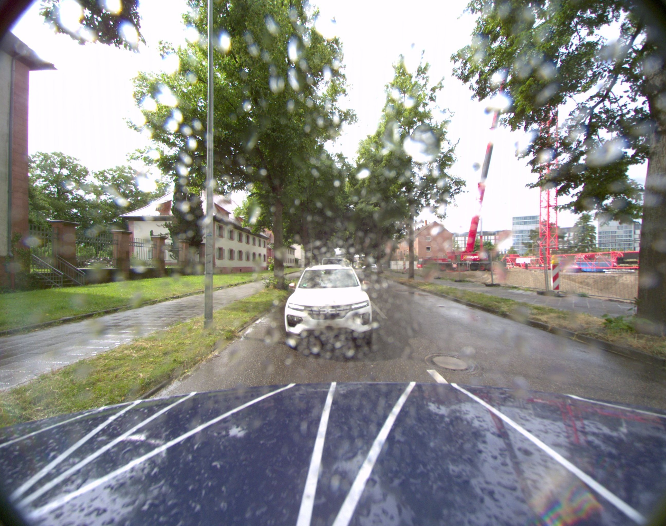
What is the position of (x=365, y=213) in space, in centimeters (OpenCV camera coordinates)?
(351, -583, 2626)

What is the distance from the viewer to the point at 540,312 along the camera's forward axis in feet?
22.3

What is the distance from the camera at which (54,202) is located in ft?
88.6

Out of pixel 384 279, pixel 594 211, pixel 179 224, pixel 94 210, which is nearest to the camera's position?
pixel 594 211

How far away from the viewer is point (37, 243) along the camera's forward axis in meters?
12.1

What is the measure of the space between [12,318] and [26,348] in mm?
2742

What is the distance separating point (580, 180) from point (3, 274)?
22053 millimetres

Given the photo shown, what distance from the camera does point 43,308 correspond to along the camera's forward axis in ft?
22.7

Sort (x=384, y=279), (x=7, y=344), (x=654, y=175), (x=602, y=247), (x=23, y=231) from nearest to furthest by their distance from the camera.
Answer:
(x=654, y=175) < (x=7, y=344) < (x=602, y=247) < (x=23, y=231) < (x=384, y=279)

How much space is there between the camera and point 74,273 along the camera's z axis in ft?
44.1

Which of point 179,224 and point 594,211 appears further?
point 179,224

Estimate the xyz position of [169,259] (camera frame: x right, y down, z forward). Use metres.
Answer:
(-20.45, -0.78, 28.97)

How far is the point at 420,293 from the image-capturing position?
1278cm

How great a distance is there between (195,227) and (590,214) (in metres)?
29.1

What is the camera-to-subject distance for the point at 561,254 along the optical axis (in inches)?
1560

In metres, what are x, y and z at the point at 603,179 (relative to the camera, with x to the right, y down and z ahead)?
(6.33, -2.02, 5.50)

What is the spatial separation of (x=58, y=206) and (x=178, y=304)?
32.8m

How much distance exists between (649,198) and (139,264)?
29174mm

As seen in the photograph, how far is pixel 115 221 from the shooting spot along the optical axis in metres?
36.8

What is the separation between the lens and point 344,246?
247ft

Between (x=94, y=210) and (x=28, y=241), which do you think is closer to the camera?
(x=28, y=241)

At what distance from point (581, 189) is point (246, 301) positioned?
1102 centimetres

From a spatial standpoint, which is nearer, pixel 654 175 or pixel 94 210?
pixel 654 175
